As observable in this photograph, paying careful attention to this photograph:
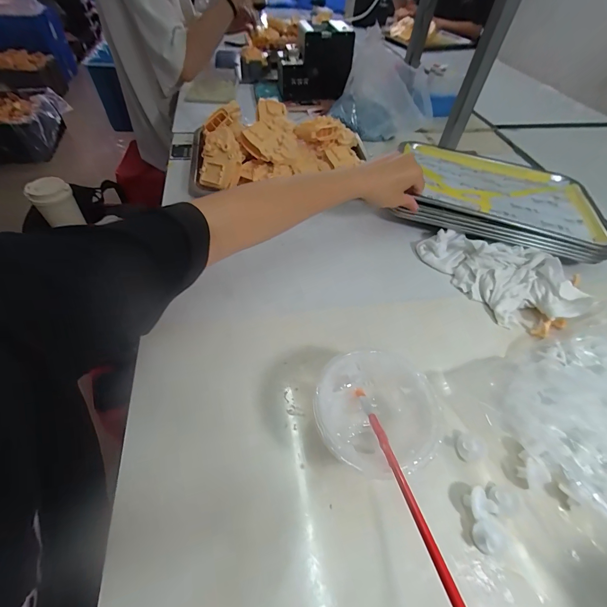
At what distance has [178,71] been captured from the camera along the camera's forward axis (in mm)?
796

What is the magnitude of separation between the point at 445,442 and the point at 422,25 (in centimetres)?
85.6

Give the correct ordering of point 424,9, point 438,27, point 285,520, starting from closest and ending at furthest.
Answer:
point 285,520, point 424,9, point 438,27

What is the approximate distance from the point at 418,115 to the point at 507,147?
28.4cm

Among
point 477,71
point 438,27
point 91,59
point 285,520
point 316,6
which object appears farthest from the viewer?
point 316,6

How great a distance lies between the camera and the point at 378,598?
25.2 centimetres

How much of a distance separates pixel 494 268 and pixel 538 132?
0.64 meters

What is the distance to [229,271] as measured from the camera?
50.4 cm

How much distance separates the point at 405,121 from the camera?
72.3cm

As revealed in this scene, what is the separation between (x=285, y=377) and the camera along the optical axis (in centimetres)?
35.7

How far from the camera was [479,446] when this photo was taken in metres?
0.31

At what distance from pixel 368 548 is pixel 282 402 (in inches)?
5.77

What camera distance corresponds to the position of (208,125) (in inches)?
23.80

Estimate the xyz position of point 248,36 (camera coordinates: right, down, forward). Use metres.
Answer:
(-0.176, -0.863, 1.024)

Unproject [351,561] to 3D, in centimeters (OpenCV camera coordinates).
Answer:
(4.0, 21.5, 26.4)

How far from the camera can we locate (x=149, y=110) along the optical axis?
3.176ft

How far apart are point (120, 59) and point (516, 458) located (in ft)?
4.10

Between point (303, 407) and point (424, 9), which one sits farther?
point (424, 9)

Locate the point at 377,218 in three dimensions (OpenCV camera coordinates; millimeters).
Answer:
(126, -145, 542)

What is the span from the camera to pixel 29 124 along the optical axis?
6.088 ft

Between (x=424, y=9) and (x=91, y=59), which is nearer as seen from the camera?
(x=424, y=9)

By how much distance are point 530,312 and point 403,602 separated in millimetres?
380

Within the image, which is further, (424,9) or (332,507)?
(424,9)
